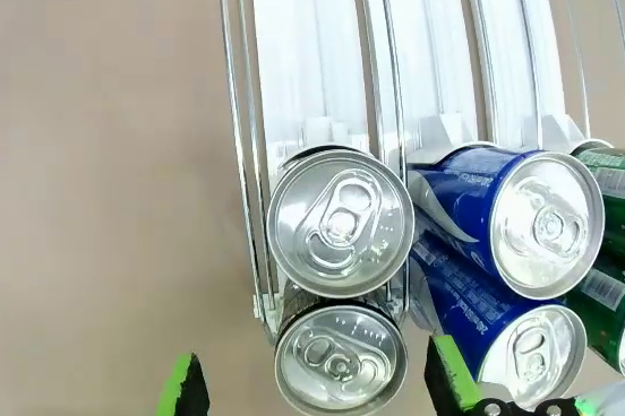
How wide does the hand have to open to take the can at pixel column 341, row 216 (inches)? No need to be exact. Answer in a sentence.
The can at pixel column 341, row 216 has a width of 2 inches.
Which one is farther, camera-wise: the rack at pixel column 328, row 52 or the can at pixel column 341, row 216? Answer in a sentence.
Looking at the rack at pixel column 328, row 52 and the can at pixel column 341, row 216, the one further back is the rack.
